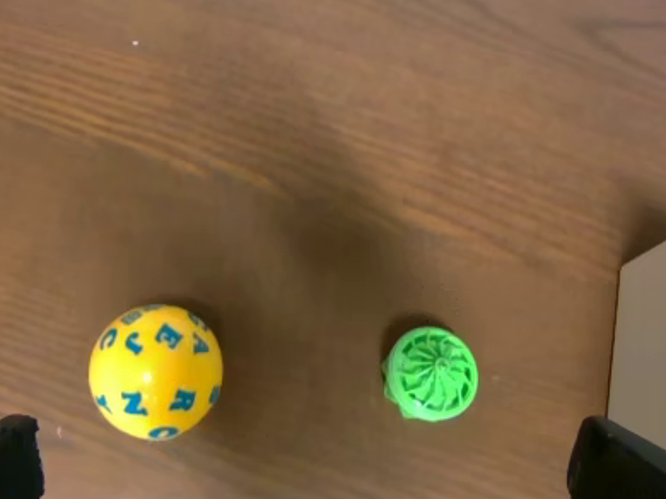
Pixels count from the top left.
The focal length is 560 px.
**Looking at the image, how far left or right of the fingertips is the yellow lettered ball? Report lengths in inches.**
2.6 in left

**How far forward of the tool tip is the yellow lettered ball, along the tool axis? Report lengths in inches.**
5.3 in

